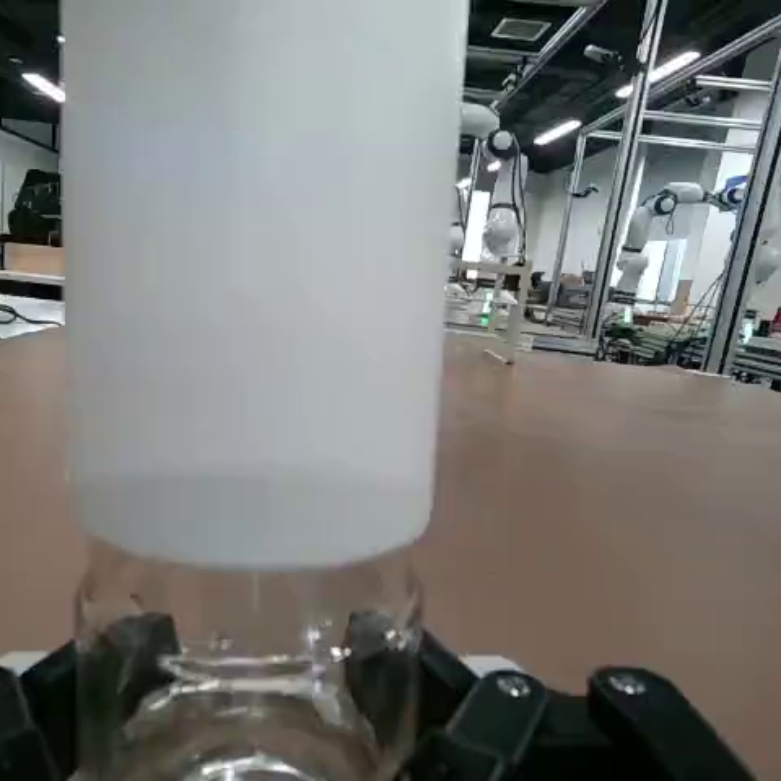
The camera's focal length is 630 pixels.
fingertip distance (the bottle near (253, 685)): 6 centimeters
